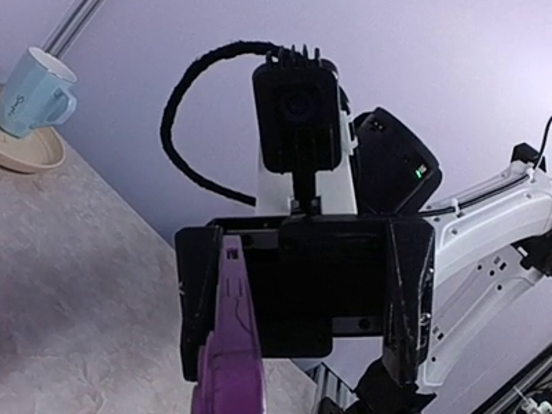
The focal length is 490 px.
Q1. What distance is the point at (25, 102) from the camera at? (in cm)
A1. 57 centimetres

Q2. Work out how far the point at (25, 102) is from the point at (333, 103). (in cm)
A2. 52 centimetres

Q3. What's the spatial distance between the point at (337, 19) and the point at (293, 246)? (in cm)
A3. 61 centimetres

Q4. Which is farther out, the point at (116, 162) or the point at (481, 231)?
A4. the point at (116, 162)

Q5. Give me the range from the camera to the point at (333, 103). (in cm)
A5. 20 centimetres

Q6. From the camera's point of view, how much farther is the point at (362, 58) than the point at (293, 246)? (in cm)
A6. 51 centimetres

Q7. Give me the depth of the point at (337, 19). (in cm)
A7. 74 centimetres

